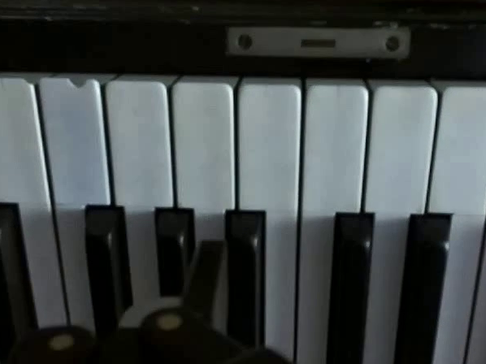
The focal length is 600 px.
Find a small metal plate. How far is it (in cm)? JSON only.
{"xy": [258, 41], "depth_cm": 22.2}
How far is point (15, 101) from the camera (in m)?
0.21
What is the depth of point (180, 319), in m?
0.12
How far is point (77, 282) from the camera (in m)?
0.24
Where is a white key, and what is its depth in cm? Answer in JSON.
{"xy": [335, 98], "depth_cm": 20.9}
